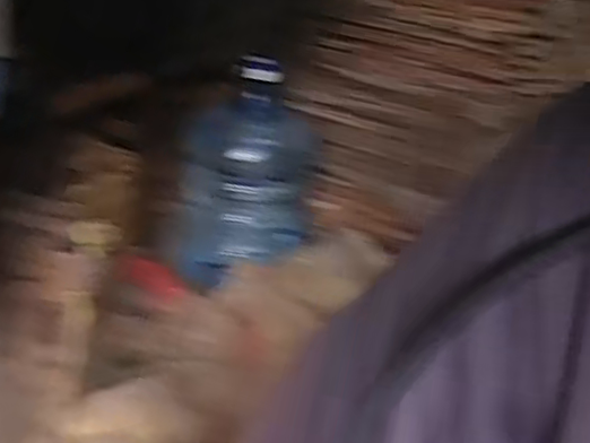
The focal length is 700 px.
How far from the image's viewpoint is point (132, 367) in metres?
1.162

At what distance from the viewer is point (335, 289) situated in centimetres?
127.4

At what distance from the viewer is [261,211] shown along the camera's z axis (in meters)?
1.390

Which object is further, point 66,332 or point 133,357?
point 133,357

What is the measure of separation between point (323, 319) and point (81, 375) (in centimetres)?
49.3

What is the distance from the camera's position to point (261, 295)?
1.264 m

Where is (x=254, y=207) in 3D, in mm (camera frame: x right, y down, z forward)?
(-79, -28, 1378)

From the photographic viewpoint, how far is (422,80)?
4.664 feet

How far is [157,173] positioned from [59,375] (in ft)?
2.425

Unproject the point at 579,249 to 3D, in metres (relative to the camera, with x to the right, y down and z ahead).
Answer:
(0.067, 0.006, 0.172)

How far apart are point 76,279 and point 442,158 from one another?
869 mm

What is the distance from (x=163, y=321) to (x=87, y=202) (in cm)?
25.9

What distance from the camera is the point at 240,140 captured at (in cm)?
137.2

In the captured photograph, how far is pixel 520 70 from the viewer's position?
1374 millimetres

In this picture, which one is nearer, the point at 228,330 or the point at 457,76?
the point at 228,330

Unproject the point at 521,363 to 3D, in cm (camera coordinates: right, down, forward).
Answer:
(6.0, 3.7, 19.4)

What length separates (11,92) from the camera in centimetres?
130.0

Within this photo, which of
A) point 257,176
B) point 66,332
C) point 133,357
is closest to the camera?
point 66,332

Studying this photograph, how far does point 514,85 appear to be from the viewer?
1.376m

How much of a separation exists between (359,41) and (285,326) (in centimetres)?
63.8

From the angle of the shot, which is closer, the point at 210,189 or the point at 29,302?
the point at 29,302

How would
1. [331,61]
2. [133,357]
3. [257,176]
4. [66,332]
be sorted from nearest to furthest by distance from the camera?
1. [66,332]
2. [133,357]
3. [257,176]
4. [331,61]

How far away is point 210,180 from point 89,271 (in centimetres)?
56.5
